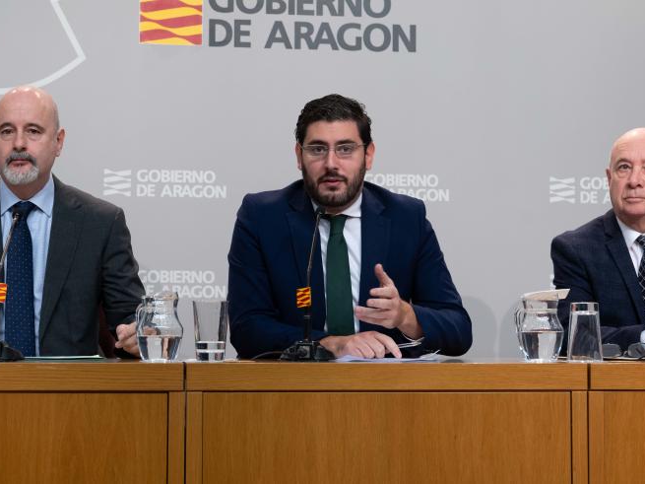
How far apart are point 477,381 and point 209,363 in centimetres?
57

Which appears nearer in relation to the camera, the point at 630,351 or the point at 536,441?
the point at 536,441

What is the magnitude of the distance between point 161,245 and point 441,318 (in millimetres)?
1516

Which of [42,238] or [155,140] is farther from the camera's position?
[155,140]

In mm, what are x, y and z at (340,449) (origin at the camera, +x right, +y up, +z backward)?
(37, -426, -2012)

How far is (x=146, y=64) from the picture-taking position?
4.04 meters

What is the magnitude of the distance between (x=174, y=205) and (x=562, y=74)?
5.77ft

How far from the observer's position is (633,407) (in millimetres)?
2061

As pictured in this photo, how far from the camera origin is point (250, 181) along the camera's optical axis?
404 cm

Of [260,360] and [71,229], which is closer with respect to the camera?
[260,360]

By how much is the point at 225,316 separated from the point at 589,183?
2.21 m

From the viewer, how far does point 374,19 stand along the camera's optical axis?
414 centimetres

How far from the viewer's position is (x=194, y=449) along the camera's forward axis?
200cm

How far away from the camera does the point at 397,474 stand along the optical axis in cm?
201

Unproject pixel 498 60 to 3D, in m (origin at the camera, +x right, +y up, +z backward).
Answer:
(0.76, 0.78, -4.21)

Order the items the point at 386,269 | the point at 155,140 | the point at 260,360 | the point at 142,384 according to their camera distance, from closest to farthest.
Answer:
1. the point at 142,384
2. the point at 260,360
3. the point at 386,269
4. the point at 155,140

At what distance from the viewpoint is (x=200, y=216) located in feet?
13.2

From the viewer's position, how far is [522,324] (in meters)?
2.38

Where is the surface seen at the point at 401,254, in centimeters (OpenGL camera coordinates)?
(26, -4, -320)

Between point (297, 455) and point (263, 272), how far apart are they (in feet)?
3.86

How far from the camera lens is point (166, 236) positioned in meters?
4.02

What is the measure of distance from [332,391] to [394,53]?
7.86 feet

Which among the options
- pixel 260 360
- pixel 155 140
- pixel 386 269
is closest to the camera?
pixel 260 360
